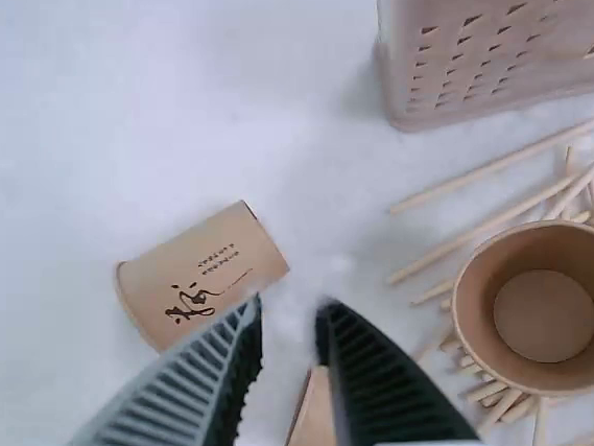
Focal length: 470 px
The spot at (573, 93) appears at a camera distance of 0.286m.
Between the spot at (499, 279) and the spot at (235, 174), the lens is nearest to the spot at (499, 279).
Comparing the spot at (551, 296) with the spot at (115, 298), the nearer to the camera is the spot at (551, 296).
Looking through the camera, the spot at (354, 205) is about 0.306m away.
